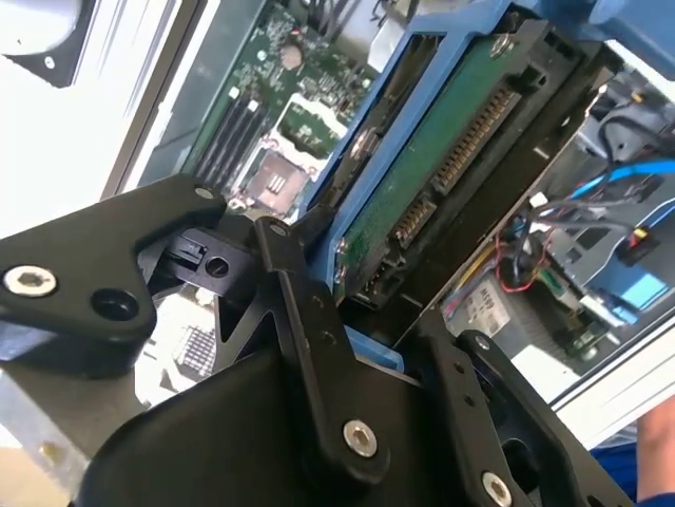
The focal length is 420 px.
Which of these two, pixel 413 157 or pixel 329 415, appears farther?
pixel 413 157

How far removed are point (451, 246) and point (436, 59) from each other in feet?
0.191

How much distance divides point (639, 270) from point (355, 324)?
31.1 centimetres

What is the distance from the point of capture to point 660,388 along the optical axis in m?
0.346

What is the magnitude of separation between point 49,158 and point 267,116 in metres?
0.271

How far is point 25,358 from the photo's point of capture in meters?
0.061

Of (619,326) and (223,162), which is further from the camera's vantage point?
(223,162)

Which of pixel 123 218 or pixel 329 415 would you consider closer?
pixel 329 415

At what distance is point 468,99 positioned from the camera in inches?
4.10

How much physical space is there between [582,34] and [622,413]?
0.385 m

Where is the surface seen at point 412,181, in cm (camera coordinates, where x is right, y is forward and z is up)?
(2.1, 11.3, 1.9)

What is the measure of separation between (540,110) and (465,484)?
0.081 meters

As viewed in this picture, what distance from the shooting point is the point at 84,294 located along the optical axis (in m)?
0.066

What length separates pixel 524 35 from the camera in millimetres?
96

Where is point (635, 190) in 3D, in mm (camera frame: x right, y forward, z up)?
(236, 325, 48)

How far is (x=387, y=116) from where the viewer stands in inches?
5.96

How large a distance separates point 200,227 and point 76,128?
0.456 meters

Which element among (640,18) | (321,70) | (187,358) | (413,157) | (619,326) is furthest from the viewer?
(187,358)

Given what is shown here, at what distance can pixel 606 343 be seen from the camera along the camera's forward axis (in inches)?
14.04

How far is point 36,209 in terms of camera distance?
0.512 m

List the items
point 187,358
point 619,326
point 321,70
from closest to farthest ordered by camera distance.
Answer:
1. point 619,326
2. point 321,70
3. point 187,358

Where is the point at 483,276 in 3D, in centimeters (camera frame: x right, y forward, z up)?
(16.4, 46.4, -2.8)

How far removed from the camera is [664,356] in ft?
1.097
